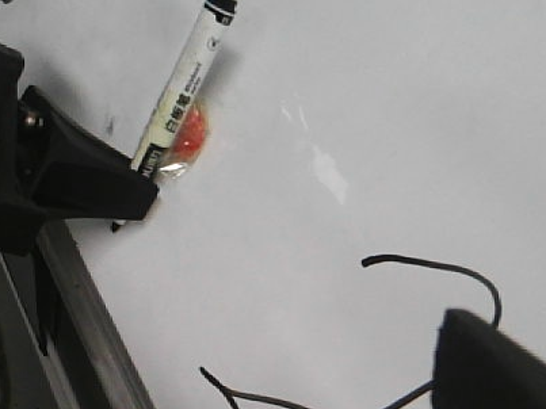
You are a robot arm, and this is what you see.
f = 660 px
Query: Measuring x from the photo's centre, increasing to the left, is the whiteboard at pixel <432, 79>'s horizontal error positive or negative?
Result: negative
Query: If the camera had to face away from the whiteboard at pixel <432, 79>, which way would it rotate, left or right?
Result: left
